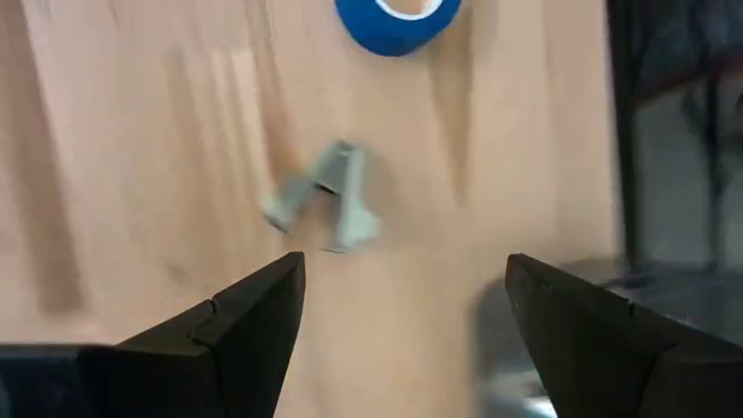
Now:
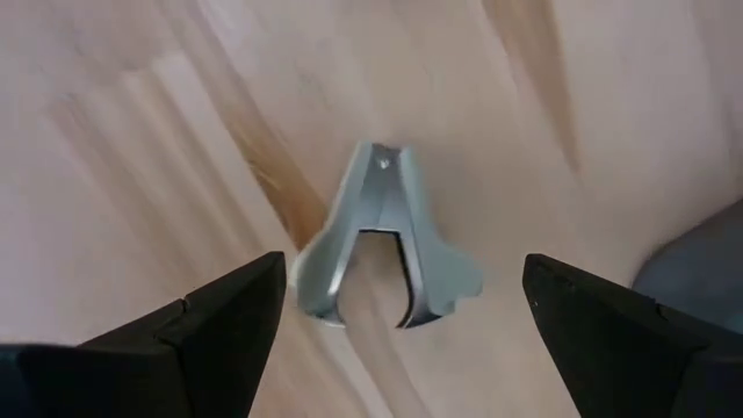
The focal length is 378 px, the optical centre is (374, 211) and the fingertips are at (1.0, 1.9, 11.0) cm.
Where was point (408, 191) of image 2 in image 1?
[351, 173]
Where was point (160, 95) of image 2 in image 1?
[228, 70]
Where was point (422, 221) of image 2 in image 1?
[354, 193]
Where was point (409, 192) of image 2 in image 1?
[352, 174]
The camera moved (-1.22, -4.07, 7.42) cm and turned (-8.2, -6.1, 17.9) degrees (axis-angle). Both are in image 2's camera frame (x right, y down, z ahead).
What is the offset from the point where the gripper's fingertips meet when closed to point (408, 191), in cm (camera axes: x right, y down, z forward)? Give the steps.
In image 1: (351, 173)
Lens distortion: small
Without the rotation = (351, 173) rotated by (8.2, 6.1, -17.9) degrees = (371, 121)
Shift in y = 121 - 191 = -70 px
Pixels from centre = 121 - 211 = -90 px
Depth = (focal length * move down - pixels from centre * move ahead) / shift = (378 * (-4.07) - (-90) * 7.42) / (-70) = (-1538.46 - (-667.8)) / (-70) = -870.66 / (-70) = 12.4 cm
Right of the camera = (x - centre x) * depth / focal length = (408 - 374) * 12.4 / 378 = 1.1 cm
Down from the camera = (y - centre y) * depth / focal length = (191 - 211) * 12.4 / 378 = -0.7 cm
From the fingertips = (right, down, depth) - fingertips = (1.1, -0.7, 12.4) - (1.0, 1.9, 11.0) = (0.1, -2.6, 1.4) cm
Between the fingers? no
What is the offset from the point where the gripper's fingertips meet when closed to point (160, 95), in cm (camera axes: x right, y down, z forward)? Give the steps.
In image 1: (228, 70)
Lens distortion: small
Without the rotation = (228, 70) rotated by (8.2, 6.1, -17.9) degrees = (221, 61)
Shift in x = 221 - 160 = 61 px
Pixels from centre = 221 - 374 = -153 px
Depth = (focal length * move right - pixels from centre * move ahead) / shift = (378 * (-1.22) - (-153) * 7.42) / 61 = (-461.16 - (-1135.26)) / 61 = 674.1 / 61 = 11.1 cm
Right of the camera = (x - centre x) * depth / focal length = (160 - 374) * 11.1 / 378 = -6.3 cm
Down from the camera = (y - centre y) * depth / focal length = (95 - 211) * 11.1 / 378 = -3.4 cm
From the fingertips = (right, down, depth) - fingertips = (-6.3, -3.4, 11.1) - (1.0, 1.9, 11.0) = (-7.3, -5.3, 0.1) cm
Between the fingers? no
